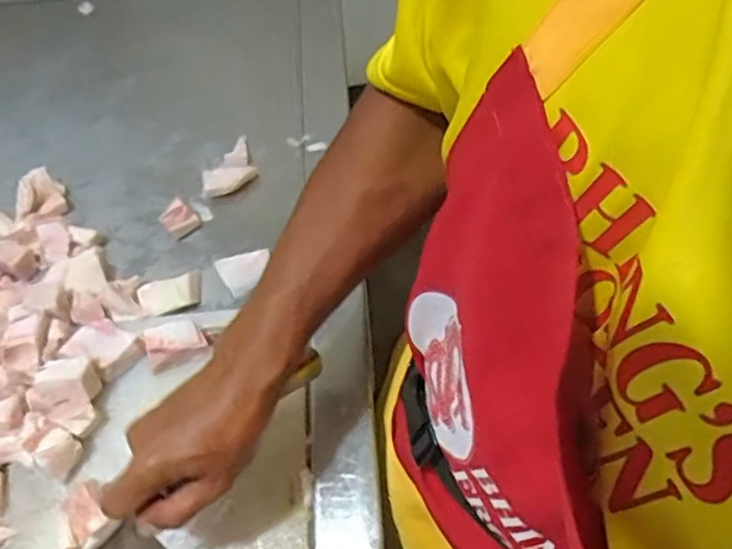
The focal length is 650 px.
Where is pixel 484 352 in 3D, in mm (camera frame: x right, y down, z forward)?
(52, 34, 284)

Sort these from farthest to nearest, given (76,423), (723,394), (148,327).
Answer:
(148,327), (76,423), (723,394)

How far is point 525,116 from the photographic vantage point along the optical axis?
0.761 ft

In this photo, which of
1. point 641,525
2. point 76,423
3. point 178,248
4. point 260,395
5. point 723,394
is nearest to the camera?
point 723,394

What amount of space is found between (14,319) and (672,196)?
1.683ft

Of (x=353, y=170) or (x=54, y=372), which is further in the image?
(x=54, y=372)

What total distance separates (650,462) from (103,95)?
75.0 centimetres

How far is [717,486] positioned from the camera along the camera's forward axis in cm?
19.6

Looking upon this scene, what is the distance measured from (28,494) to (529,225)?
45.3 cm

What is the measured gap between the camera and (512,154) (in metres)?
0.239

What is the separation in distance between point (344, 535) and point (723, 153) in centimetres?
39.9

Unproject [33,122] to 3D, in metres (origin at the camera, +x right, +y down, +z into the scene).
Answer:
(-0.385, -0.175, 0.758)

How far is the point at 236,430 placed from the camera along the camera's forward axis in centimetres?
40.1

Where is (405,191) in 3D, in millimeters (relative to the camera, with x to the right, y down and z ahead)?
(25, -52, 413)

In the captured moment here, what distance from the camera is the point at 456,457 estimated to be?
34.5 cm

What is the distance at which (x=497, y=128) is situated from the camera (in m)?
0.248

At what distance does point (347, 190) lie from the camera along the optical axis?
0.416 meters

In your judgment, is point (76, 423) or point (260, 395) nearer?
point (260, 395)

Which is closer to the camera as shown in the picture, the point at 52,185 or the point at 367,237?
the point at 367,237

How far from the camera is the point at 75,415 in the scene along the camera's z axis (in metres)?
0.514

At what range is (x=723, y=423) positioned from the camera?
0.191 meters

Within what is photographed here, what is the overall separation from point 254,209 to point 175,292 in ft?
0.403

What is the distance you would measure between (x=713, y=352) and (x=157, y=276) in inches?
20.57
